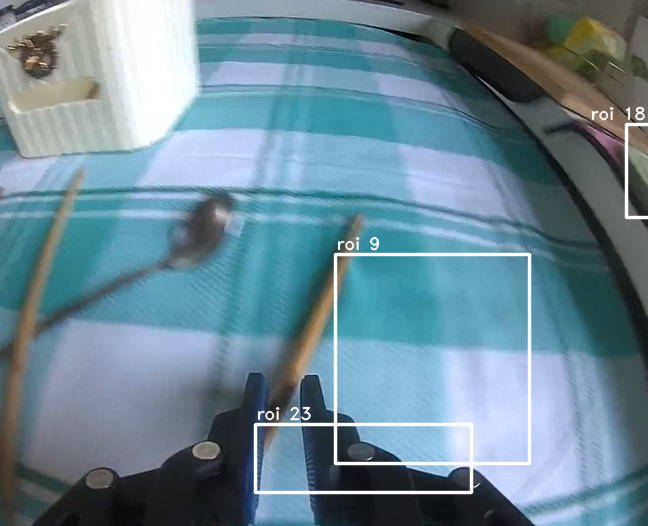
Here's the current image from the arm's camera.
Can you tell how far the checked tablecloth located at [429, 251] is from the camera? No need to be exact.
approximately 7 in

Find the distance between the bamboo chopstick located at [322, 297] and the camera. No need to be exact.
approximately 6 in

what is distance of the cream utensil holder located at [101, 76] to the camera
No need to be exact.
approximately 7 in

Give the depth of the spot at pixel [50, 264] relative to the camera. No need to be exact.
approximately 6 in

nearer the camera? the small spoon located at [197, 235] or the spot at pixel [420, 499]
the spot at pixel [420, 499]

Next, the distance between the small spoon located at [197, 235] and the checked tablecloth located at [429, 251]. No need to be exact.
approximately 5 in

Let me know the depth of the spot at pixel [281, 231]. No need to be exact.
approximately 7 in

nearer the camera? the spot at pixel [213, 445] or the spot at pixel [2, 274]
the spot at pixel [213, 445]

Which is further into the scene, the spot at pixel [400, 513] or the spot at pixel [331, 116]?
the spot at pixel [331, 116]

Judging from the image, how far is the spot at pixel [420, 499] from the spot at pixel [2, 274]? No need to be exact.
approximately 9 in

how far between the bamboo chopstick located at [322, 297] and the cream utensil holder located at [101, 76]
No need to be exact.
approximately 8 in

